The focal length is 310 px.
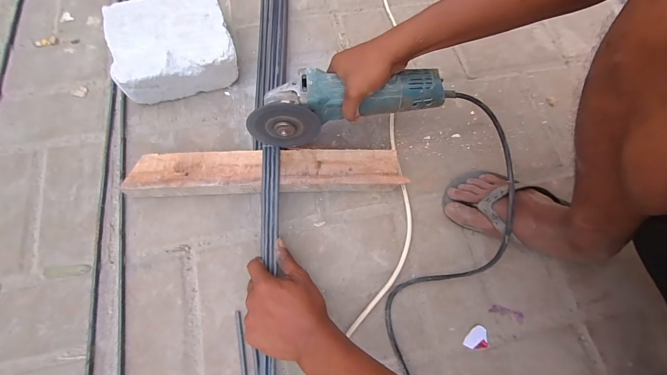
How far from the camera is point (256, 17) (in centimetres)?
62.5

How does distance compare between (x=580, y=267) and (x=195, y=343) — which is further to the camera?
(x=580, y=267)

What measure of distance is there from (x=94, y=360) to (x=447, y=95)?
60.7 centimetres

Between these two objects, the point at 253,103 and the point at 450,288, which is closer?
the point at 450,288

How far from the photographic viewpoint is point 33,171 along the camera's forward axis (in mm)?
490

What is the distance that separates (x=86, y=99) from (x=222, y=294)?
1.377 ft

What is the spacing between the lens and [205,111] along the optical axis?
0.546 metres

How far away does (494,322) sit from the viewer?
0.446 m

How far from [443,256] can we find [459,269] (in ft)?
0.095

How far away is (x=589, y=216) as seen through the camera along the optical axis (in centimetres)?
35.5

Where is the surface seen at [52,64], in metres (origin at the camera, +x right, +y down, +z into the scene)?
(-0.512, -0.224, 0.556)

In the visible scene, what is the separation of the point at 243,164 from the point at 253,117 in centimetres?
8.7

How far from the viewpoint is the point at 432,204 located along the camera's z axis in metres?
0.499

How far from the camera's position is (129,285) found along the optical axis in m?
0.433

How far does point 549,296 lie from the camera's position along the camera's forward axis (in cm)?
46.8

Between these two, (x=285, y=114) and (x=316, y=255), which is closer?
(x=285, y=114)

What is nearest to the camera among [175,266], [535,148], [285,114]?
[285,114]

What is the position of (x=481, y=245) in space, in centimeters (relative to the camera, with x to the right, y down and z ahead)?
(23.6, 9.2, 48.6)

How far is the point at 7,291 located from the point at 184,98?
375 millimetres

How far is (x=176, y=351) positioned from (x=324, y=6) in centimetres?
67.3

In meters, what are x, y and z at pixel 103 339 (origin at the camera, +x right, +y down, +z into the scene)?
(-0.308, 0.203, 0.410)

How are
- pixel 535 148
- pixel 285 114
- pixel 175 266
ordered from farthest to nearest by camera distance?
pixel 535 148 > pixel 175 266 > pixel 285 114

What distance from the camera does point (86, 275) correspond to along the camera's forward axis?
0.437m
